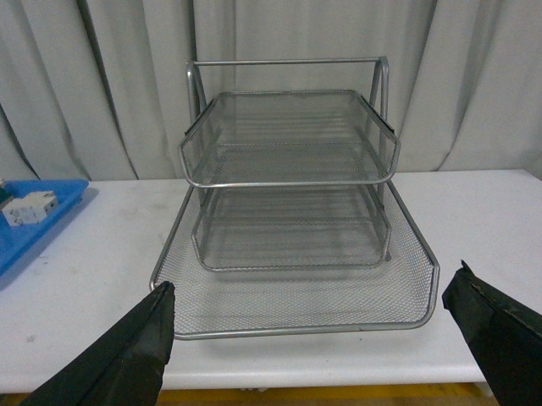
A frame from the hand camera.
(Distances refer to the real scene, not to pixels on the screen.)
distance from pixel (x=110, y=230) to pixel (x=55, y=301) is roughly 0.159 m
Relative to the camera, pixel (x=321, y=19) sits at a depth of 0.559 m.
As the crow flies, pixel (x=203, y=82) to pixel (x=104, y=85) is 0.194 m.
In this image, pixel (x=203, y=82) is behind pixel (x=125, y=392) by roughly 0.540 m.
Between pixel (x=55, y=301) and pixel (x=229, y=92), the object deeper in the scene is pixel (x=229, y=92).
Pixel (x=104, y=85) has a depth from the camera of 0.634 m.
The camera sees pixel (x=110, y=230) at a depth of 0.579 m.
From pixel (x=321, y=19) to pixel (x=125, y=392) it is 0.613 m.
